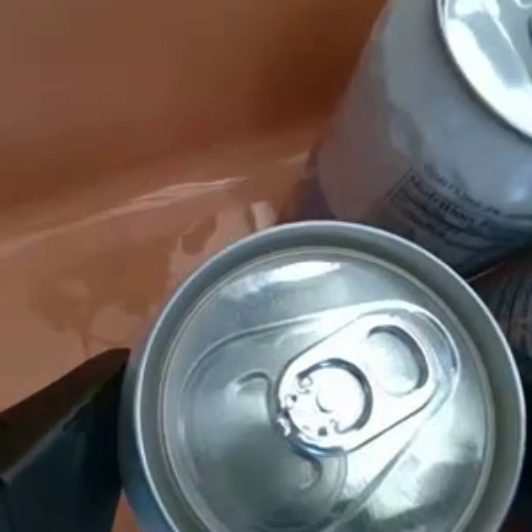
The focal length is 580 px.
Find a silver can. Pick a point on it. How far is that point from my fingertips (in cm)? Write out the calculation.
Where the fingertips would meet: at (323, 368), depth ~ 10.9 cm
Silver can: at (325, 399), depth ~ 7.8 cm
Ahead = object depth - fingertip depth = 7.8 - 10.9 = -3.1 cm
Right of the fingertips ~ -0.3 cm
Down from the fingertips ~ -0.1 cm
Distance = sqrt(ahead**2 + right**2 + down**2) = sqrt((-3.1)**2 + (-0.3)**2 + (-0.1)**2) = 3.1 cm
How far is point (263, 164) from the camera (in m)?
0.21
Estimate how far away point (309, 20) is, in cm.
18.3
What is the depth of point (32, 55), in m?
0.15
